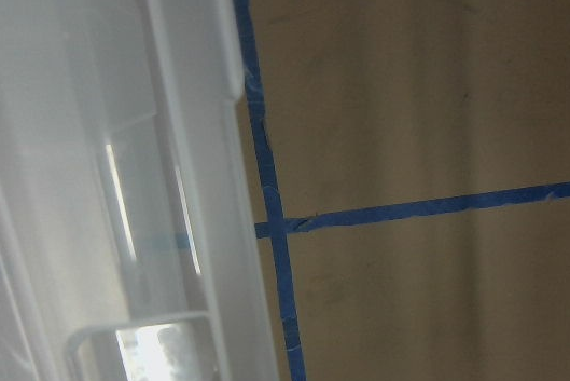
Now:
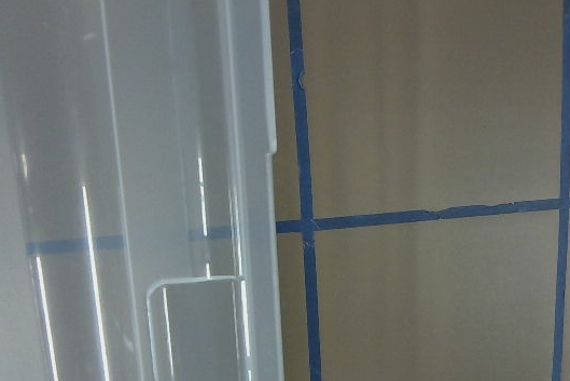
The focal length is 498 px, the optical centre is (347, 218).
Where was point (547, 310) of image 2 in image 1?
out of view
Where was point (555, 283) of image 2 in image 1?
out of view
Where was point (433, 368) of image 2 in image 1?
out of view
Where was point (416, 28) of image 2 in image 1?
out of view
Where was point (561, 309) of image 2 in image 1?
out of view
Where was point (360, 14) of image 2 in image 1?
out of view
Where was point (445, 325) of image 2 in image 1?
out of view
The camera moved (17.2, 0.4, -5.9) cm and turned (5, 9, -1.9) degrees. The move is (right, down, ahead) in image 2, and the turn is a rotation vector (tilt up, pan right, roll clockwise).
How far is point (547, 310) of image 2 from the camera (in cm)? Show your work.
In image 1: out of view, so can't triangulate
Estimated depth ≈ 47.7 cm
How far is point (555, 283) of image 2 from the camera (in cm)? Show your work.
In image 1: out of view, so can't triangulate
Estimated depth ≈ 47.3 cm
